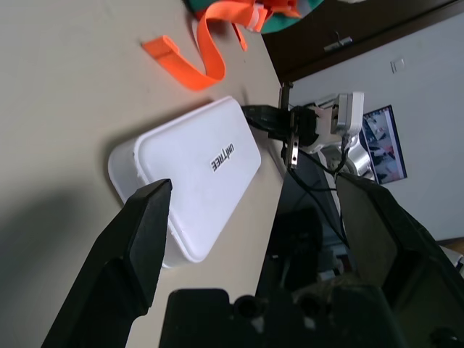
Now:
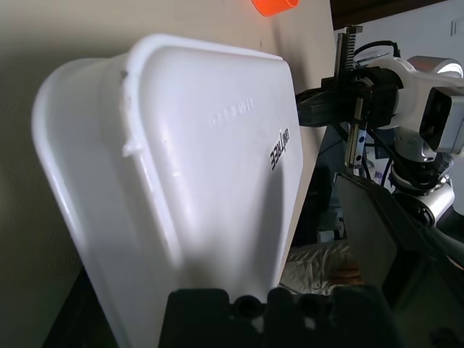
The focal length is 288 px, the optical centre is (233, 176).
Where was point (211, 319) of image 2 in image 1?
on the gripper
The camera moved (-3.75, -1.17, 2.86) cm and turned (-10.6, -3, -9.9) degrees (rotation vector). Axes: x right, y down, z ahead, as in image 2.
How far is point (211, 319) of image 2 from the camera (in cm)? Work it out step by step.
Match in image 1: it moves with the camera, so can't triangulate
Depth ≈ 5.8 cm
